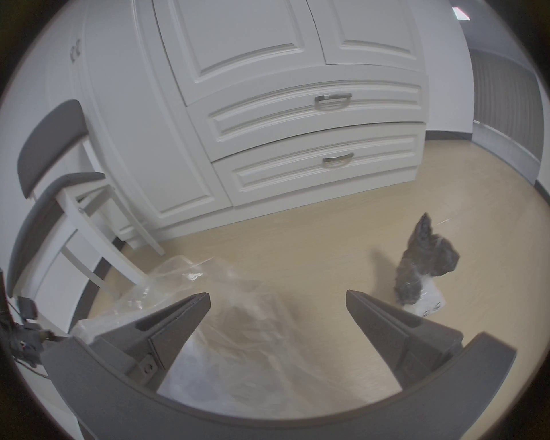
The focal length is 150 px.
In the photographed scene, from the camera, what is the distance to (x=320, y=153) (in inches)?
17.14

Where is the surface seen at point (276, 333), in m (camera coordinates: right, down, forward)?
(0.003, 0.243, 0.273)

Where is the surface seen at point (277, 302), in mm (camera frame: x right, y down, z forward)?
(7, 196, 327)

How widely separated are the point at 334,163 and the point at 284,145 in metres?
0.177

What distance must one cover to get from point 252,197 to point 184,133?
0.308 meters

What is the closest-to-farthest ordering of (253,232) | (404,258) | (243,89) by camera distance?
(404,258), (243,89), (253,232)

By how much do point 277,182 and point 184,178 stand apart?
0.324 metres

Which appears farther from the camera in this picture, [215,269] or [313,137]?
[215,269]

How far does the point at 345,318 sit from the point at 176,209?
2.186 feet

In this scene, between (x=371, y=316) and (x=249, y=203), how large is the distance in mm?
523

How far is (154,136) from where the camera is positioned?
0.352m

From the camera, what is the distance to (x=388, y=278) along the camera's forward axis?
0.935 ft

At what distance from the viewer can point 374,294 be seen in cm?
27.1

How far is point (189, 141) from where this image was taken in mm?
381

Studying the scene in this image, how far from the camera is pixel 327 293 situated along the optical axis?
0.310 metres

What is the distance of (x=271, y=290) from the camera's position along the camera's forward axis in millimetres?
355

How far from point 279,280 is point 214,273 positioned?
214 mm

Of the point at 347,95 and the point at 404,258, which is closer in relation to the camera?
the point at 404,258

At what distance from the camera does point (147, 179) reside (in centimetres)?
44.1

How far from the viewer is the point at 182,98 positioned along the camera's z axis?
0.298m

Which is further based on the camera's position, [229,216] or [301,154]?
[229,216]

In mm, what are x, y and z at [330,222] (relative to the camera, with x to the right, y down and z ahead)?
(183, 7, 474)

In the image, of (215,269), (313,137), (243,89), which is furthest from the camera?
(215,269)
